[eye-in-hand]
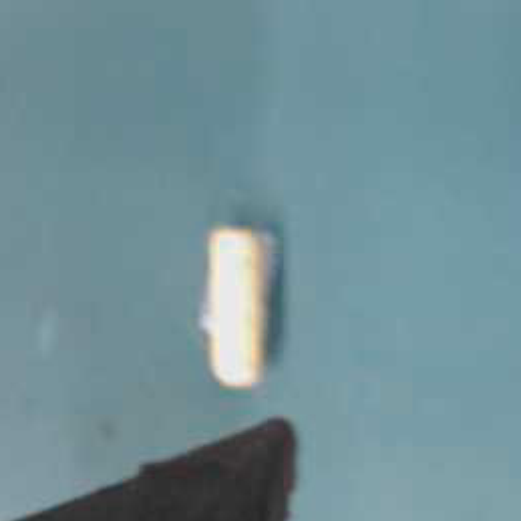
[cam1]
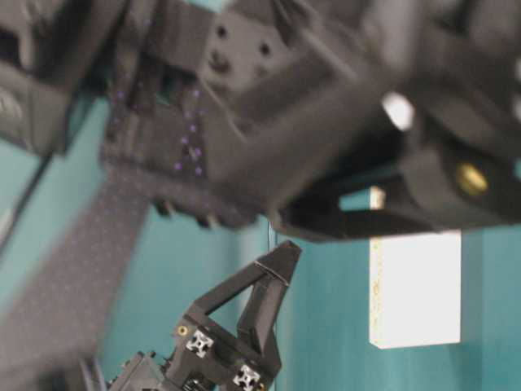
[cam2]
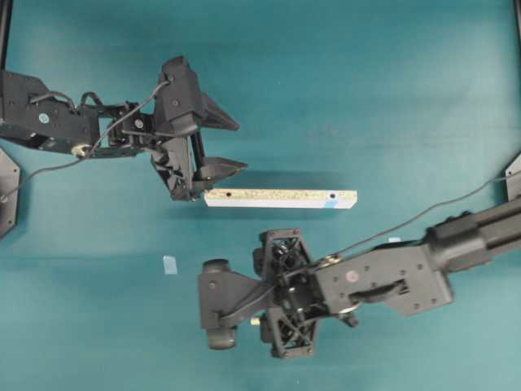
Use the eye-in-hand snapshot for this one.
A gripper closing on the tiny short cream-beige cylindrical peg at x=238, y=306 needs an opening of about 1.0 cm.
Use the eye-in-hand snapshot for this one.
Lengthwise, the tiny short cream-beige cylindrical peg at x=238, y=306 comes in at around 2.7 cm.
